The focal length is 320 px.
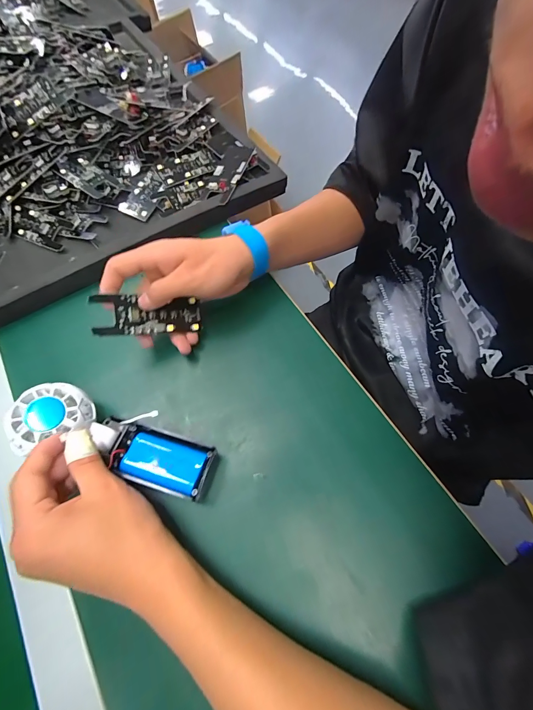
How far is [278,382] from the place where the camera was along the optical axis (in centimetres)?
33.2

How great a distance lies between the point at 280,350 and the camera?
34.5 cm

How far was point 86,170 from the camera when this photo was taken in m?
0.399

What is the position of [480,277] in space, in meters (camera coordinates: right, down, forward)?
(0.153, -0.055, 0.227)

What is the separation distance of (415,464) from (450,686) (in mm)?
140

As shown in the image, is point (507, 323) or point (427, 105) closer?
point (507, 323)

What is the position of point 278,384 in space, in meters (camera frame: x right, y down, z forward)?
(0.013, 0.031, 0.331)

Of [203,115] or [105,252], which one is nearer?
[105,252]

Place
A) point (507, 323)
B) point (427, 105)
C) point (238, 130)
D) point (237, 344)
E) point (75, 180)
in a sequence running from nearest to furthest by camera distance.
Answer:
point (507, 323) → point (427, 105) → point (237, 344) → point (75, 180) → point (238, 130)

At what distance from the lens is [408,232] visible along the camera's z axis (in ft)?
1.091

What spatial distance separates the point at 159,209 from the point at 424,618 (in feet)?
1.562

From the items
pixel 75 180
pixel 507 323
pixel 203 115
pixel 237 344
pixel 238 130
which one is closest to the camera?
pixel 507 323

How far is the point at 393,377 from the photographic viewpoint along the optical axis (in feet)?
1.368

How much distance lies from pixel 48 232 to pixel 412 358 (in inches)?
18.71

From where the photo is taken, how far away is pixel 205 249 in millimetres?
288

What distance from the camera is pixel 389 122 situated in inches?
11.90

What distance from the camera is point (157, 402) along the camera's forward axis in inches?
12.40

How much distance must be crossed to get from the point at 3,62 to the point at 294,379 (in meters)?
0.594

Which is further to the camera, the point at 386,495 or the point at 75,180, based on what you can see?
the point at 75,180

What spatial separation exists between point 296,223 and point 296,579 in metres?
0.327

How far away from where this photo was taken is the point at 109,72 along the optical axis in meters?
0.465

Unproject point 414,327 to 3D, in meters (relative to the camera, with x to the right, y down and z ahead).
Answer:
(0.188, -0.035, 0.404)

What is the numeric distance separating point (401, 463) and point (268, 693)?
0.187 m
